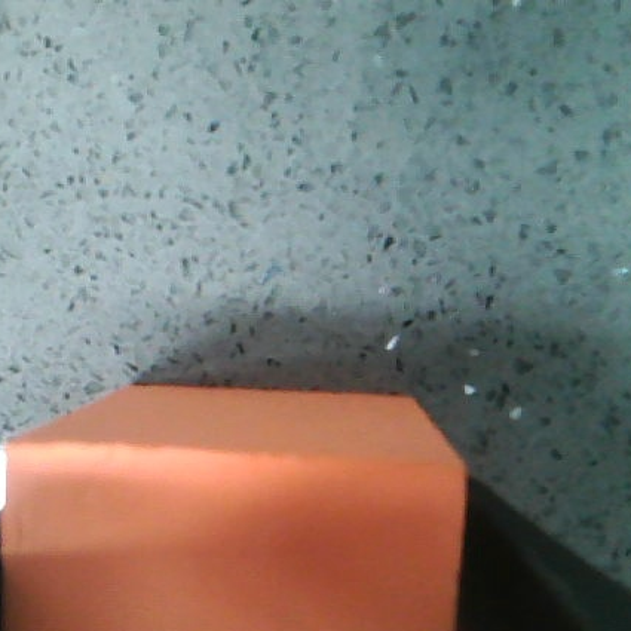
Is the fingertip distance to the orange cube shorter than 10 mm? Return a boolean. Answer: False
